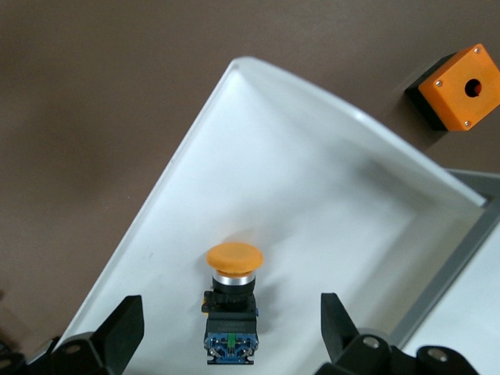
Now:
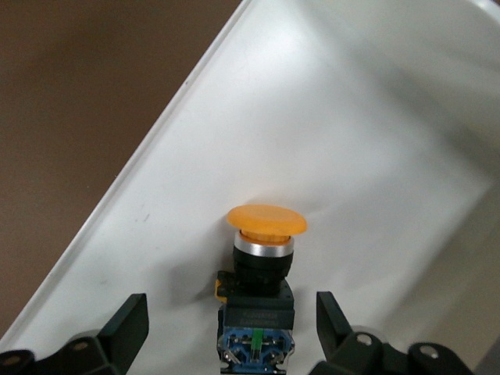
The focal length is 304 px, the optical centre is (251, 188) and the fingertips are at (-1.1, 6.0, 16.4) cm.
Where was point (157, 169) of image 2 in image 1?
[155, 222]
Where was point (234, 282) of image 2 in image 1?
[214, 301]
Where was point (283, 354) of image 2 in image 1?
[252, 349]
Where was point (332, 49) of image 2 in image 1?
[281, 124]
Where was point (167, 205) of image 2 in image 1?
[165, 245]
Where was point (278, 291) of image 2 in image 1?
[245, 306]
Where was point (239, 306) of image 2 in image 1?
[217, 319]
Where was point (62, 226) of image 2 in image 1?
[96, 254]
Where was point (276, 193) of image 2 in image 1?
[245, 232]
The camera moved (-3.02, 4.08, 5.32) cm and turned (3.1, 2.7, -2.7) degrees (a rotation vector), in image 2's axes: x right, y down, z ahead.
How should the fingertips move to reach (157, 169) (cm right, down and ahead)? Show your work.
Match in image 1: (155, 222)
Lens distortion: small
With the camera's turn undone = (155, 222) rotated by (-3.1, -2.7, 2.7) degrees = (136, 234)
Disparity in y = 234 − 169 = 65 px
Pixels from centre = 234 − 188 = 46 px
Depth = (focal length × move down − pixels from centre × move ahead) / disparity = (304 × 4.08 − 46 × 5.32) / 65 = (1240.32 − 244.72) / 65 = 995.6 / 65 = 15.3 cm
Right of the camera = (x − centre x) × depth / focal length = (157 − 251) × 15.3 / 304 = -4.7 cm
Down from the camera = (y − centre y) × depth / focal length = (169 − 188) × 15.3 / 304 = -1.0 cm
Offset = (right, down, depth) − fingertips = (-4.7, -1.0, 15.3) − (-1.1, 6.0, 16.4) = (-3.6, -7.0, -1.1) cm
Would closing now pinch that exact spot? no
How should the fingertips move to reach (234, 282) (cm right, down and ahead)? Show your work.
Match in image 1: (214, 301)
Lens distortion: small
With the camera's turn undone = (214, 301) rotated by (-3.1, -2.7, 2.7) degrees = (193, 319)
Disparity in x = 193 − 234 = -41 px
Pixels from centre = 193 − 251 = -58 px
Depth = (focal length × move right − pixels from centre × move ahead) / disparity = (304 × (-3.02) − (-58) × 5.32) / (-41) = (-918.08 − (-308.56)) / (-41) = -609.52 / (-41) = 14.9 cm
Right of the camera = (x − centre x) × depth / focal length = (234 − 251) × 14.9 / 304 = -0.8 cm
Down from the camera = (y − centre y) × depth / focal length = (282 − 188) × 14.9 / 304 = 4.6 cm
Offset = (right, down, depth) − fingertips = (-0.8, 4.6, 14.9) − (-1.1, 6.0, 16.4) = (0.3, -1.4, -1.5) cm
Would closing now pinch that exact spot? maybe
